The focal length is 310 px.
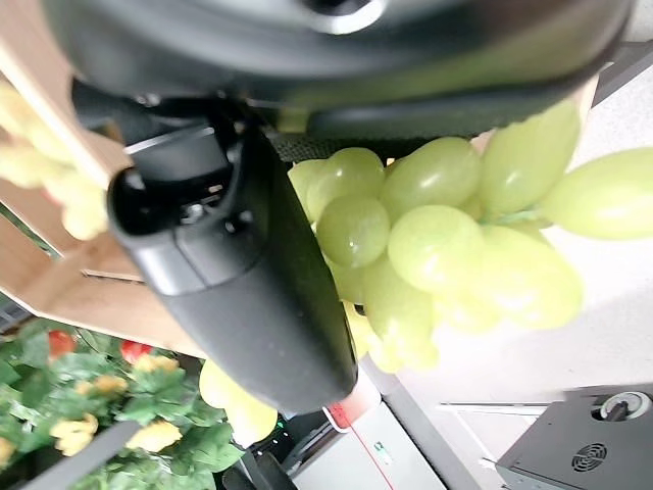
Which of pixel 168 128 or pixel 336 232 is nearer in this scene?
pixel 168 128

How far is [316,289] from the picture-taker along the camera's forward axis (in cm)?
8.1

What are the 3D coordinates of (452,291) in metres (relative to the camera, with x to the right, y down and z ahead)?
(0.038, 0.012, 0.092)

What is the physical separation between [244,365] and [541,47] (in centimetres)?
9.5

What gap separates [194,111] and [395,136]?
0.04 metres

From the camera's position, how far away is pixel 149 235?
63mm

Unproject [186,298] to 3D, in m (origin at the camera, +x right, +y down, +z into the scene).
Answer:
(-0.029, 0.010, 0.065)

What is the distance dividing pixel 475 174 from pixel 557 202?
0.02 meters

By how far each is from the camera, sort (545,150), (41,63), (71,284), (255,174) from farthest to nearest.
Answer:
(71,284), (41,63), (545,150), (255,174)

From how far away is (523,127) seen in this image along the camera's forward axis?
0.290ft

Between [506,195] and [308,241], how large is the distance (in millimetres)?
65

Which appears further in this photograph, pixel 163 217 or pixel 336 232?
pixel 336 232

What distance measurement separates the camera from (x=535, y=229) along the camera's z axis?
99 millimetres

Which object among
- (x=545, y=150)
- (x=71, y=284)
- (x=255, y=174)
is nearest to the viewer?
(x=255, y=174)

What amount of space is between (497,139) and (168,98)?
0.09m

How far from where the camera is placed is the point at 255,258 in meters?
0.06

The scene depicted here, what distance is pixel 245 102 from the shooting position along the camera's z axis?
0.198 feet

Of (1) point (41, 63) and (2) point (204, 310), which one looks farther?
(1) point (41, 63)

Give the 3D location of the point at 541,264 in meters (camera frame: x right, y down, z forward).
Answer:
(0.061, 0.004, 0.087)

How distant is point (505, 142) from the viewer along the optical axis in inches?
3.69

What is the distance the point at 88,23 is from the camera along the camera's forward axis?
0.165ft

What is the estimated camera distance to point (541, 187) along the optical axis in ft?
0.30

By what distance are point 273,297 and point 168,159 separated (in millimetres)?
36
